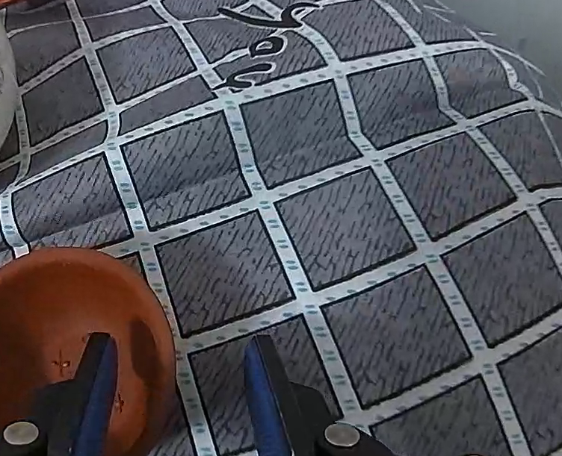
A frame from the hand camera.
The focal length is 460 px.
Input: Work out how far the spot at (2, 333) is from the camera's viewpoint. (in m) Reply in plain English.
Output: The distance between the lens and the spot at (2, 333) is 0.117 m.
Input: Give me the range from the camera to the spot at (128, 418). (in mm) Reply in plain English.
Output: Relative to the camera, the spot at (128, 418) sits at a depth of 110 mm.
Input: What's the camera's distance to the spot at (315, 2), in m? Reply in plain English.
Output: Looking through the camera, the spot at (315, 2) is about 0.185 m away.
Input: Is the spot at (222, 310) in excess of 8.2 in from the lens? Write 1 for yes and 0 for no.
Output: 0
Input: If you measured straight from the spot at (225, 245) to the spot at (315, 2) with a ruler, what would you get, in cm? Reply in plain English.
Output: From the spot at (225, 245) to the spot at (315, 2) it is 11.5 cm.
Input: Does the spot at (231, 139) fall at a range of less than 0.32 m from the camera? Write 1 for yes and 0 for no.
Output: 1
